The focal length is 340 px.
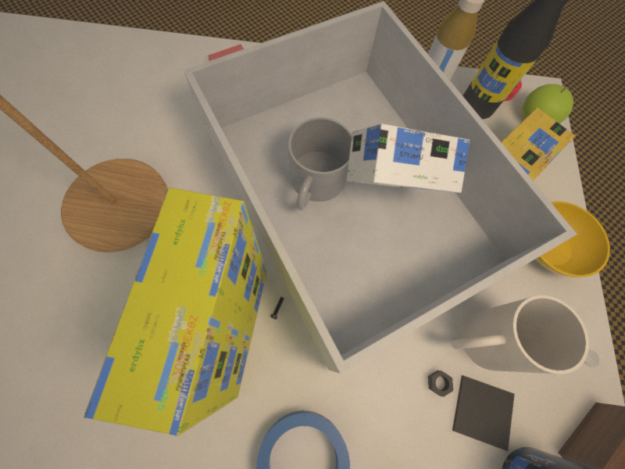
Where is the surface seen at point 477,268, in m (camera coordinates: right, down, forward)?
(0.232, 0.048, 0.477)

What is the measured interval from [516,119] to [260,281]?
1.654 feet

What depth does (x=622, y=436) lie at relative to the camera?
35.9cm

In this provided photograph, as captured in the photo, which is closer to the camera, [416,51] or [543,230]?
[543,230]

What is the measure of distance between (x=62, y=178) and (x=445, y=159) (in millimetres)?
532

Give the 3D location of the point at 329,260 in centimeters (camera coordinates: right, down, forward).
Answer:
(2.3, 3.6, 47.1)

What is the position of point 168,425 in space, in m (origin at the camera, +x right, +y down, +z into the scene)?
(-0.086, 0.114, 0.202)

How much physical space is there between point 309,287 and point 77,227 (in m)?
0.324

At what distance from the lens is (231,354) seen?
1.049 ft

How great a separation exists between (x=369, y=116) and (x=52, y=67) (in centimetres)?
53.4

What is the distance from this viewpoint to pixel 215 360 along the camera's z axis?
0.850 feet

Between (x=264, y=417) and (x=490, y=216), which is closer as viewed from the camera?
(x=264, y=417)

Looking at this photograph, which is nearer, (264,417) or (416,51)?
(264,417)

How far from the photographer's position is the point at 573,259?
48.5cm

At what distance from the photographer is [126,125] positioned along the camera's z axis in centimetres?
53.6

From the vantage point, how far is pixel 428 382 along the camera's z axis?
42.4cm

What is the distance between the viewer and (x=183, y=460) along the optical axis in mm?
385

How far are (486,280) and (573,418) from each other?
0.239 m

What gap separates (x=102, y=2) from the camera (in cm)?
154.2

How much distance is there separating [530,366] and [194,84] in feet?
1.599

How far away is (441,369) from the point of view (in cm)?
43.1
